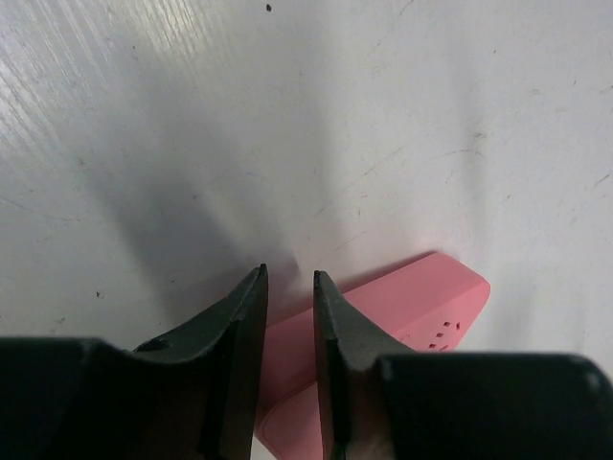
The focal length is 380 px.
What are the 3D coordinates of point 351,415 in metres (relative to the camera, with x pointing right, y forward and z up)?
(0.007, 0.057, -0.028)

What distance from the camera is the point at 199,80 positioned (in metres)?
0.121

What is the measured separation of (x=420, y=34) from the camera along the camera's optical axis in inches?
5.88

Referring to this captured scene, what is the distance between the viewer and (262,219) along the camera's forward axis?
0.496ft

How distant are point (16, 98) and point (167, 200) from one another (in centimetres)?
5.0

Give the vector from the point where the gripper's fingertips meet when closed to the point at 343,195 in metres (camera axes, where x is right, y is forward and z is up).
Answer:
(0.023, 0.014, 0.034)

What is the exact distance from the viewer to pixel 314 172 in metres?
0.153

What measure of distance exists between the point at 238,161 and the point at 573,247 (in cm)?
25.9

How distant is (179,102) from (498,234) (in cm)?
19.2

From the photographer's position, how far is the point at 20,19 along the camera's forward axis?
97mm

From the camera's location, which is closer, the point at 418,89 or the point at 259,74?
the point at 259,74

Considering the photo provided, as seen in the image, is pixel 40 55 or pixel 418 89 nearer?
pixel 40 55

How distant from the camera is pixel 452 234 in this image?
0.205m

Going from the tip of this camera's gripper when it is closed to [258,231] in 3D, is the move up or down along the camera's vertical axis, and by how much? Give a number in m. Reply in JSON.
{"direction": "up", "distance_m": 0.018}

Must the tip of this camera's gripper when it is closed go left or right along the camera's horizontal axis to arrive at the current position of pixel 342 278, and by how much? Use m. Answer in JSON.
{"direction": "right", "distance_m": 0.024}

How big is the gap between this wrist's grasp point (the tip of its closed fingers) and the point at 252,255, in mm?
19

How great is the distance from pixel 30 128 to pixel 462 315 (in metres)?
0.188

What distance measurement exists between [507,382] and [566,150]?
0.242 meters

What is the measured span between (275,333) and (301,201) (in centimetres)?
5.5

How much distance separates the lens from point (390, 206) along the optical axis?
17.8 cm

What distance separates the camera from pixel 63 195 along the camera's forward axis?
117 millimetres

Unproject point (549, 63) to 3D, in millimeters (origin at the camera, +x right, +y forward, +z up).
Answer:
(123, 187, 85)

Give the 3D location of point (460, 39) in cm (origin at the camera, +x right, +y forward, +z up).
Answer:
(6.6, 15.9, 8.2)

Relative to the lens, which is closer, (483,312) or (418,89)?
(418,89)

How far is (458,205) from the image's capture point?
7.80 inches

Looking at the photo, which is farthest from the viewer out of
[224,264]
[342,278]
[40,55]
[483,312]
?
[483,312]

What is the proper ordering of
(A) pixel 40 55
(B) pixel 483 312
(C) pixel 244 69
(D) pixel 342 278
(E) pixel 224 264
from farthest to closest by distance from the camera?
1. (B) pixel 483 312
2. (D) pixel 342 278
3. (E) pixel 224 264
4. (C) pixel 244 69
5. (A) pixel 40 55
